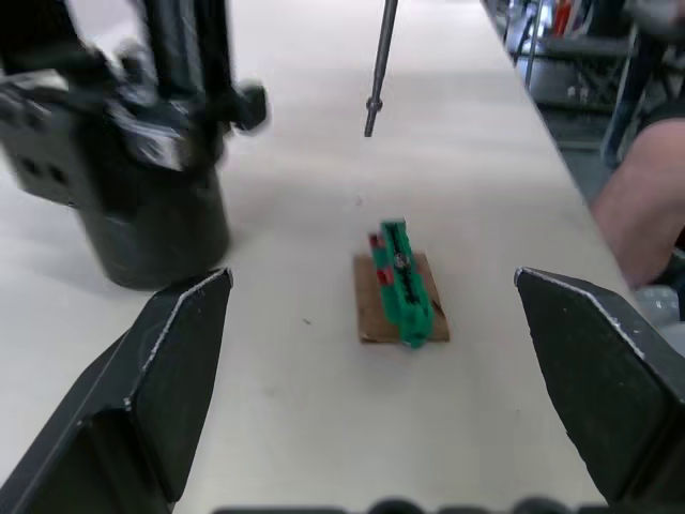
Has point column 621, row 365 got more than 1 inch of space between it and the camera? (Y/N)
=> Y
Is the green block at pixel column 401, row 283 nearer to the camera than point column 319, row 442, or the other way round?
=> point column 319, row 442
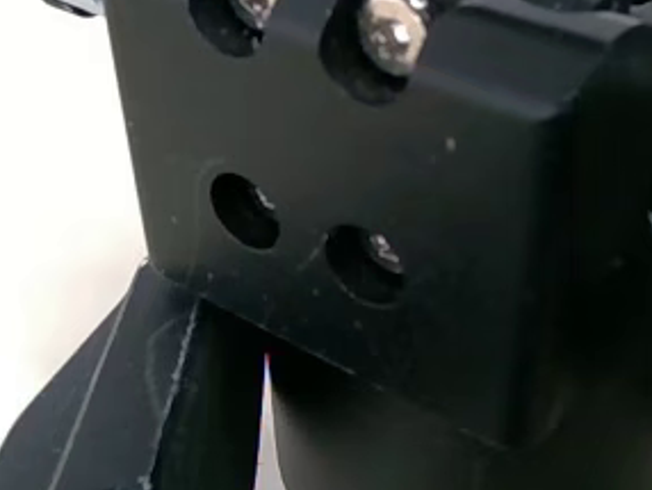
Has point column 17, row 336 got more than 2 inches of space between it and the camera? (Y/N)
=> Y
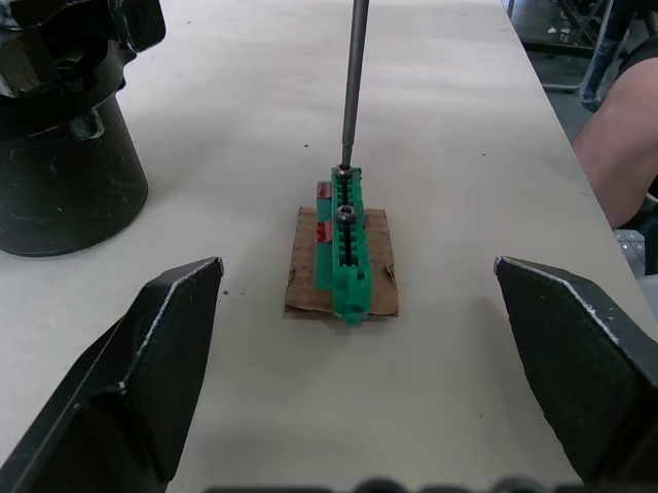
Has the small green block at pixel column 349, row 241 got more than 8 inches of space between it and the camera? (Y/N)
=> N
